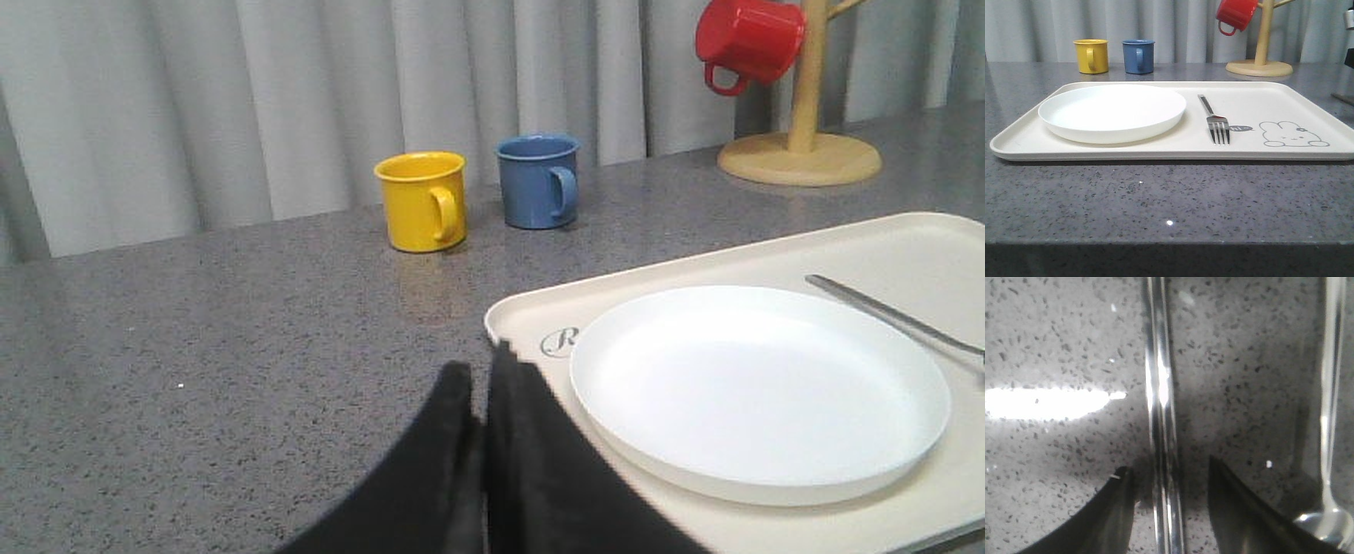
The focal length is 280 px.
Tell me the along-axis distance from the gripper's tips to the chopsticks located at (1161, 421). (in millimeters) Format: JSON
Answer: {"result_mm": 13}
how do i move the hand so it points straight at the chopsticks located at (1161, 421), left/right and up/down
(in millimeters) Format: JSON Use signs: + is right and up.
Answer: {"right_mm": -6, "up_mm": 24}
